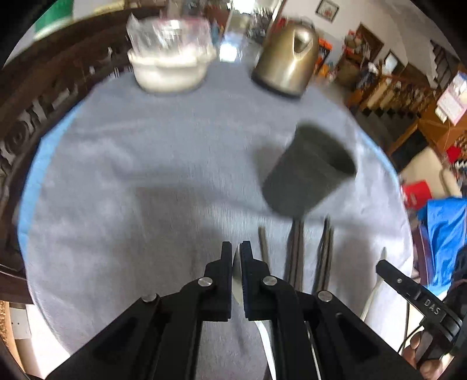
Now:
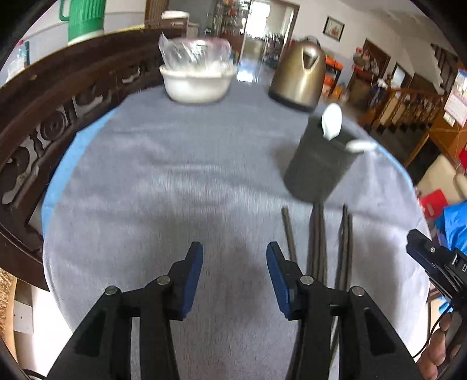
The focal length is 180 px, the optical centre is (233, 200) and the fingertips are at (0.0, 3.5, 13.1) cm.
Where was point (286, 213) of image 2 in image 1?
[263, 234]
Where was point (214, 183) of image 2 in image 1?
[185, 199]
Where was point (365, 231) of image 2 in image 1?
[346, 242]
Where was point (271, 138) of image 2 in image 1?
[252, 134]
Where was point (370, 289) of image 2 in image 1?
[347, 301]
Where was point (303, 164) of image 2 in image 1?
[287, 179]
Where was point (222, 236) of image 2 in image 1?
[195, 264]
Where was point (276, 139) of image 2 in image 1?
[257, 135]
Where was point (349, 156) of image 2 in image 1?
[336, 179]
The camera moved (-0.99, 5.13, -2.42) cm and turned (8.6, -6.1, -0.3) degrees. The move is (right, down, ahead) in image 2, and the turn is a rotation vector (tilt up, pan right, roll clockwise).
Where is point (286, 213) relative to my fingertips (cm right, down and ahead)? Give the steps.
In image 1: (263, 234)
Lens distortion: small
With the camera's turn undone = (263, 234) rotated by (-8.6, 6.1, 0.3) degrees = (285, 264)
Disparity in y = 264 - 213 = 51 px
Pixels from centre = 264 - 200 = 64 px
Depth = (focal length * move down - pixels from centre * move ahead) / disparity = (180 * 5.13 - 64 * (-2.42)) / 51 = (923.4 - (-154.88)) / 51 = 1078.28 / 51 = 21.1 cm
Right of the camera: about 6.5 cm
Down from the camera: about 1.6 cm
From the fingertips = (right, down, depth) - fingertips = (6.5, 1.6, 21.1) - (0.0, 3.5, 13.1) = (6.5, -1.9, 8.0) cm
Between the fingers? no
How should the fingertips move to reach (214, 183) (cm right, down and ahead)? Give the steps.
In image 1: (185, 199)
Lens distortion: small
With the camera's turn undone = (185, 199) rotated by (-8.6, 6.1, 0.3) degrees = (205, 226)
Disparity in y = 226 - 183 = 43 px
Pixels from centre = 226 - 200 = 26 px
Depth = (focal length * move down - pixels from centre * move ahead) / disparity = (180 * 5.13 - 26 * (-2.42)) / 43 = (923.4 - (-62.92)) / 43 = 986.32 / 43 = 22.9 cm
Right of the camera = (x - centre x) * depth / focal length = (214 - 233) * 22.9 / 180 = -2.4 cm
Down from the camera = (y - centre y) * depth / focal length = (183 - 200) * 22.9 / 180 = -2.2 cm
From the fingertips = (right, down, depth) - fingertips = (-2.4, -2.2, 22.9) - (0.0, 3.5, 13.1) = (-2.4, -5.7, 9.8) cm
Between the fingers? no
